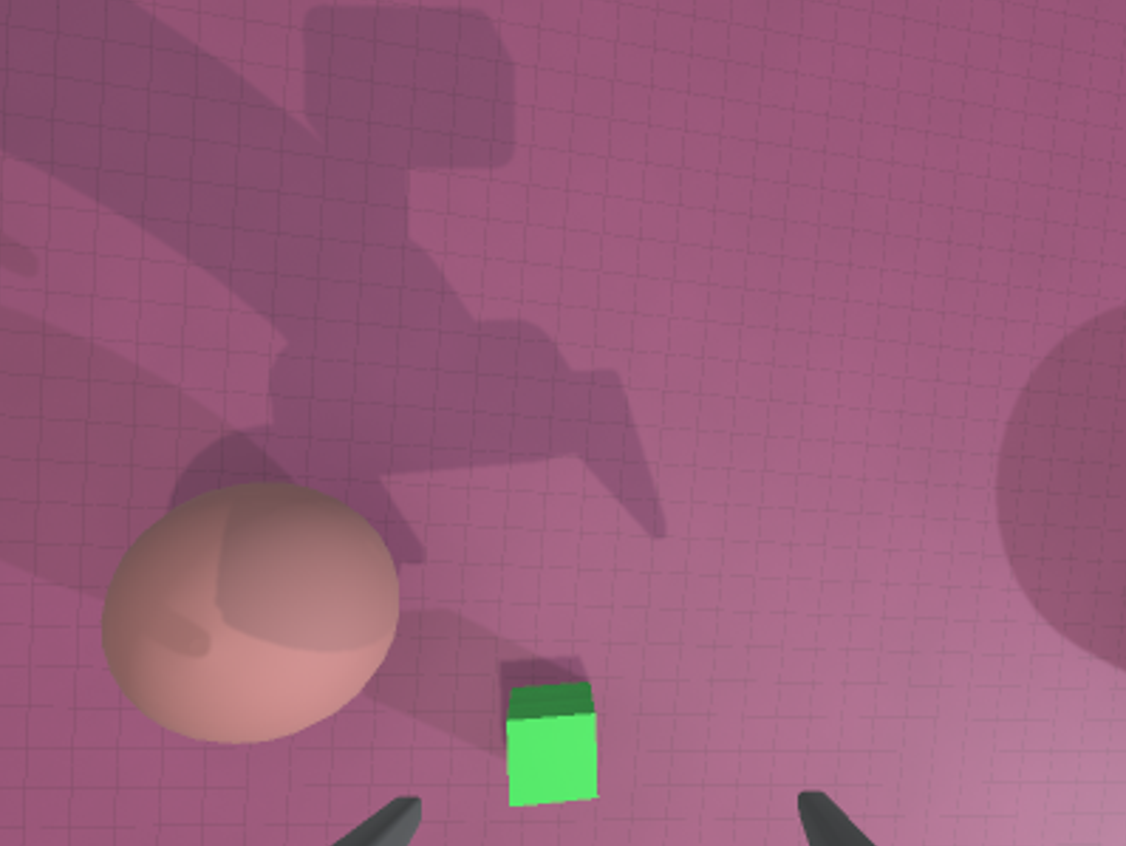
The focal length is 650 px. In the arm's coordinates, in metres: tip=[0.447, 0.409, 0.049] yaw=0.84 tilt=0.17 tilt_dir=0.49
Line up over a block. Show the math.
Block: at (553, 742)
Spot straight below the gripper: (583, 649)
Error right in the image ≈ -0.011 m
Error up in the image ≈ -0.019 m
Image right, in the arm's axes = (cos(yaw), sin(yaw)) = (cos(0.84), sin(0.84)) = (0.667, 0.745)
Image up, in the arm's axes = (-sin(yaw), cos(yaw)) = (-0.745, 0.667)
Move = error right · image right + error up · image up = -0.011 · (0.667, 0.745) + (-0.019) · (-0.745, 0.667) = (0.007, -0.021) m
New position = tip + move = (0.447, 0.409) + (0.007, -0.021) = (0.454, 0.388) m
Length of the move = √(0.007² + (-0.021)²) = 0.022 m
Lined up before the move (within 0.02 m)? 0.022 ≥ 0.02, so no
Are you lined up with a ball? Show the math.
Ball: at (250, 612)
Spot straight below the gripper: (583, 649)
Error right in the image ≈ -0.075 m
Error up in the image ≈ 0.035 m
Image right, in the arm's axes = (cos(yaw), sin(yaw)) = (cos(0.84), sin(0.84)) = (0.667, 0.745)
Image up, in the arm's axes = (-sin(yaw), cos(yaw)) = (-0.745, 0.667)
Move = error right · image right + error up · image up = -0.075 · (0.667, 0.745) + 0.035 · (-0.745, 0.667) = (-0.076, -0.033) m
New position = tip + move = (0.447, 0.409) + (-0.076, -0.033) = (0.371, 0.376) m
Length of the move = √((-0.076)² + (-0.033)²) = 0.083 m
Lined up (within 0.02 m)? 0.083 ≥ 0.02, so no
